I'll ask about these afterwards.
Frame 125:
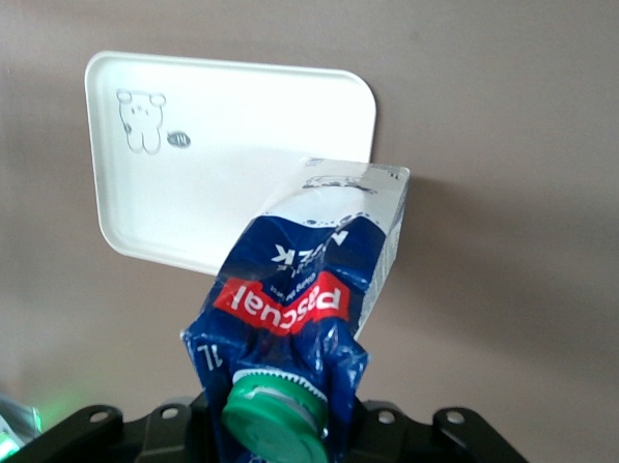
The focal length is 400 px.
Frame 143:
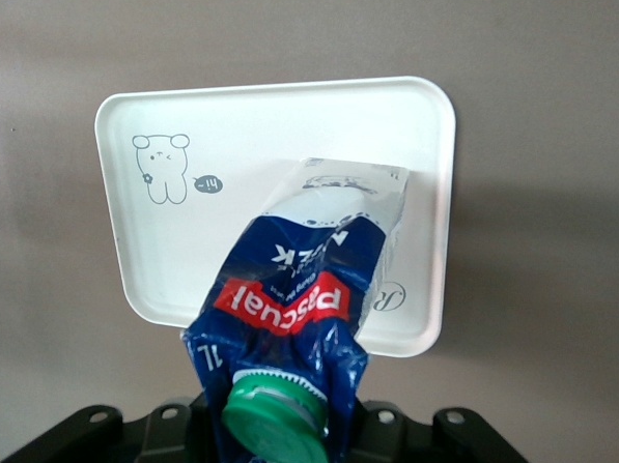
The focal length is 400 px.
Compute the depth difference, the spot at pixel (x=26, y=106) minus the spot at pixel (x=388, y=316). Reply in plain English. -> Just about 2.3 inches.
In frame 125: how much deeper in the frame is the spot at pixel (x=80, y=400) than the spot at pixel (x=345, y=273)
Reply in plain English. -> Around 18.5 inches, I think.
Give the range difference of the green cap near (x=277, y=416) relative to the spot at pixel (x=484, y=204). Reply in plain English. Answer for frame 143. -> Looks like -7.2 inches.
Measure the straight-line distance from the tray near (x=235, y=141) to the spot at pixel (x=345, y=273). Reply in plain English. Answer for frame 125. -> Estimated: 11.7 inches.
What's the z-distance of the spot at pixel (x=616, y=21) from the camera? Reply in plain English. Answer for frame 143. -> The spot at pixel (x=616, y=21) sits about 9.5 inches away.
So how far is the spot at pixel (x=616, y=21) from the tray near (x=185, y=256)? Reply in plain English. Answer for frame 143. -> They're about 14.5 inches apart.
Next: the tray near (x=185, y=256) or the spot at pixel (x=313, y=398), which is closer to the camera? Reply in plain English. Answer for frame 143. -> The nearer one is the spot at pixel (x=313, y=398).
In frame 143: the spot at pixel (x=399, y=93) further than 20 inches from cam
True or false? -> False.
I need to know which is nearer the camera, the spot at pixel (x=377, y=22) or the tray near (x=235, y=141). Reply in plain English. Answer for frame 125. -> The spot at pixel (x=377, y=22) is closer.
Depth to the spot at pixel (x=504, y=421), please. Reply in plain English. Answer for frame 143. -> Roughly 13.1 inches.
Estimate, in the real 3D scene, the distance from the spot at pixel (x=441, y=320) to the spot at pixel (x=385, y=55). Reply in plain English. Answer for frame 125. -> That's roughly 10.0 inches.
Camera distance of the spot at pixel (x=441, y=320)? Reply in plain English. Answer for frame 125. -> 15.7 inches.
